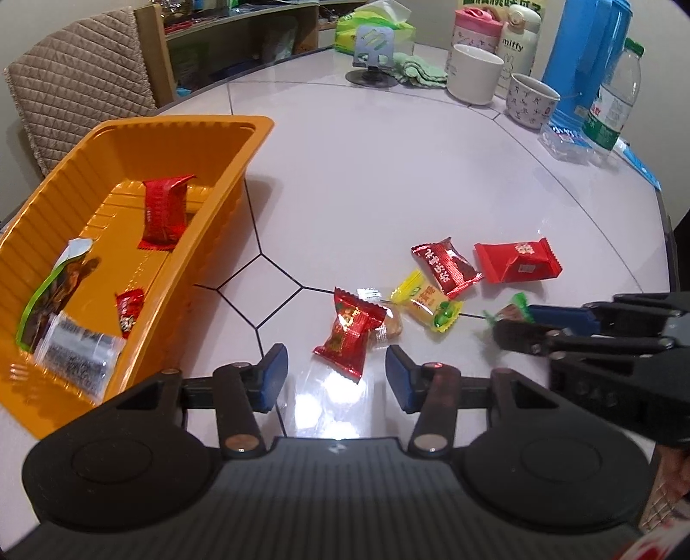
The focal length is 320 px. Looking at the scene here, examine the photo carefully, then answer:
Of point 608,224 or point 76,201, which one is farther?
point 608,224

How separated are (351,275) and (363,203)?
3.11 inches

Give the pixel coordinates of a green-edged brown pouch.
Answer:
(51,297)

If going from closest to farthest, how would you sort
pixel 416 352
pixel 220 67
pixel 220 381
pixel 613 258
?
1. pixel 220 381
2. pixel 416 352
3. pixel 613 258
4. pixel 220 67

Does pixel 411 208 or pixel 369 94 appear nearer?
pixel 411 208

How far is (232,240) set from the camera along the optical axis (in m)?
0.252

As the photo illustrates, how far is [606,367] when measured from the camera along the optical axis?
95 mm

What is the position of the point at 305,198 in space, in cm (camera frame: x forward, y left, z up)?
(28.3, 2.8, 6.7)

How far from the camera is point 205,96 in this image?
422 millimetres

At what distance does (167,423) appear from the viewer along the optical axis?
0.060m

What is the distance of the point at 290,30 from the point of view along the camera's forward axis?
968mm

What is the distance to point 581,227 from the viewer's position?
0.285 meters

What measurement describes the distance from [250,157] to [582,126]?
513mm

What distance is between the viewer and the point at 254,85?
44.1 cm

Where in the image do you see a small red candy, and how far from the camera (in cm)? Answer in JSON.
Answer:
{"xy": [129, 312], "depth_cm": 18.5}

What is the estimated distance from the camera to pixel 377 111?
1.280 feet

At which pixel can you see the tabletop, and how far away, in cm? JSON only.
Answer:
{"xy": [388, 181], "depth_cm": 30.2}

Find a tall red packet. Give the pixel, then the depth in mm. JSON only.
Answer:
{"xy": [164, 211], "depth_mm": 223}

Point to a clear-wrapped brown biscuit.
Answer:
(390, 327)

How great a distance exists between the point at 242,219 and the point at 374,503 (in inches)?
9.96

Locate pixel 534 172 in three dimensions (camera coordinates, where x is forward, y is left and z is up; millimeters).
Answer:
(337, -248, 127)

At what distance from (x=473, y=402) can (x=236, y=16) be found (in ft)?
3.530
